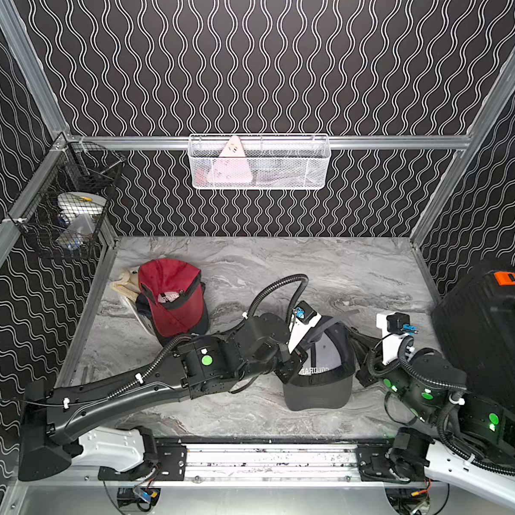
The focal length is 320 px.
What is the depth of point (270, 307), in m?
1.04
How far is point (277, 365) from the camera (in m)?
0.56
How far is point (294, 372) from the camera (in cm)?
56.5
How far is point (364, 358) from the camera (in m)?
0.64
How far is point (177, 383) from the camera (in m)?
0.45
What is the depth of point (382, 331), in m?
0.57
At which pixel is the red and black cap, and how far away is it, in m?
(172, 292), 0.953 m
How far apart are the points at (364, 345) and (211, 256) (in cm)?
70.0
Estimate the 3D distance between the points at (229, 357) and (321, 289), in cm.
64.5
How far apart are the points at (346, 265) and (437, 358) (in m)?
0.69
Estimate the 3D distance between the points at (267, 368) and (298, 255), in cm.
69.3
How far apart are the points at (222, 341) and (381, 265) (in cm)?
83.6
